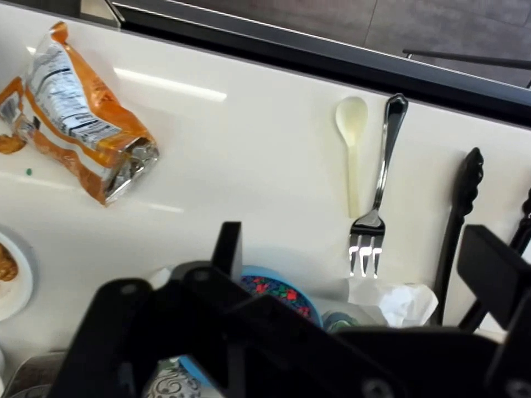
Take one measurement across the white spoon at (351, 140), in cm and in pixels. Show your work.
Physical size ≈ 14.3 cm
Edges: (351, 97), (351, 218)
Apparent size = 218 - 97 = 121 px
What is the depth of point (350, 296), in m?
0.506
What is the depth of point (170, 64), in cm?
41.7
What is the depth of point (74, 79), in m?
0.376
